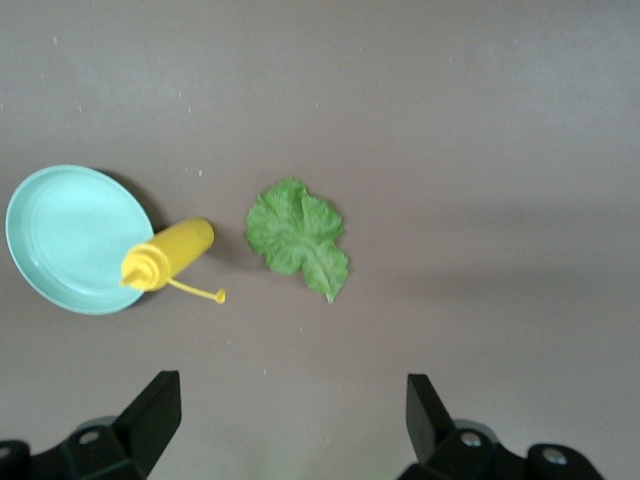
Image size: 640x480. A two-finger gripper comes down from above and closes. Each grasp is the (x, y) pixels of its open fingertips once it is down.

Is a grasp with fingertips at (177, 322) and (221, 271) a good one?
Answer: No

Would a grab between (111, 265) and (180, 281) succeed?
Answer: Yes

